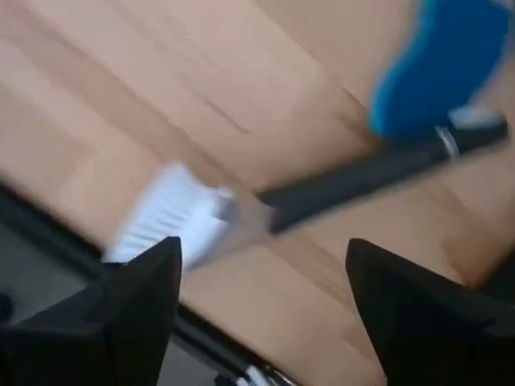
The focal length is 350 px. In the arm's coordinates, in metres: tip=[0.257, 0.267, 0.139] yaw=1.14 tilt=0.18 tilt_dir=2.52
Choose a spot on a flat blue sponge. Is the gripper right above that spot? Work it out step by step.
Flat blue sponge: pixel (438, 70)
Spot straight below the gripper: (247, 184)
Error right in the picture ≈ 0.131 m
Error up in the picture ≈ 0.079 m
Picture right, in the arm's axes = (cos(yaw), sin(yaw)) = (cos(1.14), sin(1.14)) = (0.418, 0.909)
Picture up, in the arm's axes = (-sin(yaw), cos(yaw)) = (-0.909, 0.418)
Move = error right × picture right + error up × picture up = 0.131 × (0.418, 0.909) + 0.079 × (-0.909, 0.418) = (-0.017, 0.152) m
Target = tip + move = (0.257, 0.267) + (-0.017, 0.152) = (0.240, 0.419) m
Distance to move = √((-0.017)² + 0.152²) = 0.153 m
Lined up (within 0.02 m)? 0.153 ≥ 0.02, so no
